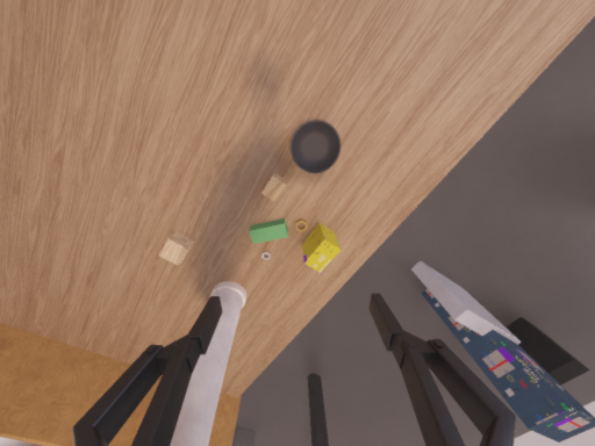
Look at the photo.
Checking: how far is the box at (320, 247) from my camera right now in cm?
Around 40 cm.

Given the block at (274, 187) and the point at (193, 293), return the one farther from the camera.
The point at (193, 293).

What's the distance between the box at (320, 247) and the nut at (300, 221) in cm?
Around 8 cm.

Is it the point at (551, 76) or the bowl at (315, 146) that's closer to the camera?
The bowl at (315, 146).

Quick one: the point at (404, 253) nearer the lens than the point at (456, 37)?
No.

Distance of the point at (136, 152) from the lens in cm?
Around 40 cm.

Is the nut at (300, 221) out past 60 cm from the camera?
No.

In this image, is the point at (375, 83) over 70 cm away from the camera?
No.

